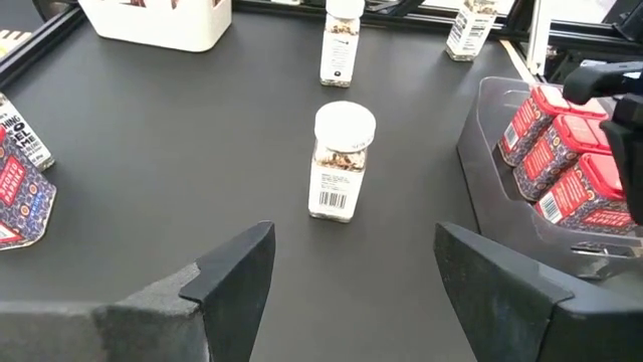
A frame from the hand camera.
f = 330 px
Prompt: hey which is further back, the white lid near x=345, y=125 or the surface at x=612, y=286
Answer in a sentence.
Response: The surface at x=612, y=286 is the more distant one.

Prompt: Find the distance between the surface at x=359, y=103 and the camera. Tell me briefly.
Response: Roughly 0.432m from the viewpoint.

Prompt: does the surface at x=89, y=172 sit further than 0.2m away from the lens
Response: Yes.

